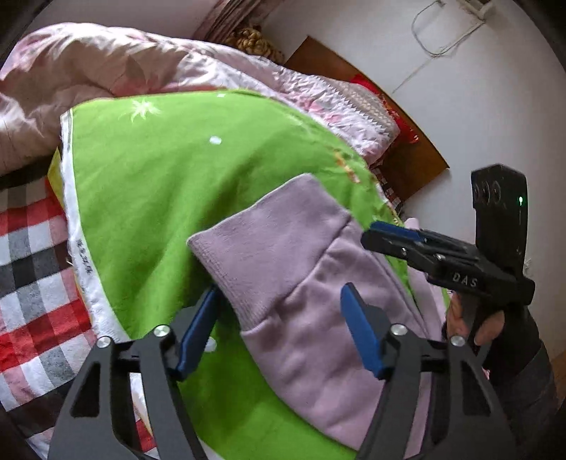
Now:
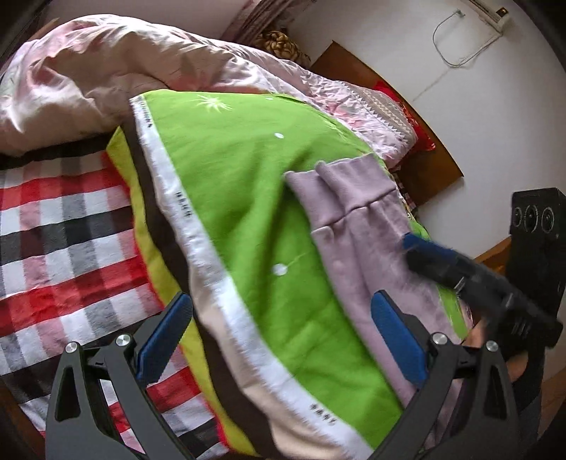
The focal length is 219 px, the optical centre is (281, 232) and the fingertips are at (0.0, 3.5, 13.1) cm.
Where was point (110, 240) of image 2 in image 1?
[53, 280]
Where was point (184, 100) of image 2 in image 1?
[113, 110]
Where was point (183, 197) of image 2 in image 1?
[83, 246]
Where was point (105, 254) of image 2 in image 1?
[50, 297]
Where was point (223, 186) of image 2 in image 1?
[128, 226]
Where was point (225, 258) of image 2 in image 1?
[133, 330]
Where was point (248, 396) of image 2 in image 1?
out of view
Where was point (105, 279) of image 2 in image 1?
[54, 324]
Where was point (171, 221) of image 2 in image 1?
[76, 277]
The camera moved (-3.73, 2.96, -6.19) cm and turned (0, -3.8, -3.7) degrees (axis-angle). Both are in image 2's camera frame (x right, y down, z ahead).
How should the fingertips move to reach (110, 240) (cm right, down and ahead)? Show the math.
In image 1: (53, 280)
Lens distortion: too large to triangulate
Estimated depth ≈ 22.6 cm
Right of the camera ≈ -22.9 cm
Down from the camera ≈ 1.0 cm
From the fingertips = (right, down, depth) − fingertips = (-22.9, 1.0, 22.6) − (0.0, 3.5, 13.1) = (-22.9, -2.5, 9.5) cm
Between the fingers? no
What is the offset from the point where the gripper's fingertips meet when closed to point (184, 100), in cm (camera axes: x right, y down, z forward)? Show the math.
In image 1: (113, 110)
Lens distortion: too large to triangulate
Estimated depth ≈ 22.4 cm
Right of the camera ≈ -12.5 cm
Down from the camera ≈ -17.0 cm
From the fingertips = (right, down, depth) − fingertips = (-12.5, -17.0, 22.4) − (0.0, 3.5, 13.1) = (-12.5, -20.5, 9.3) cm
Between the fingers? no
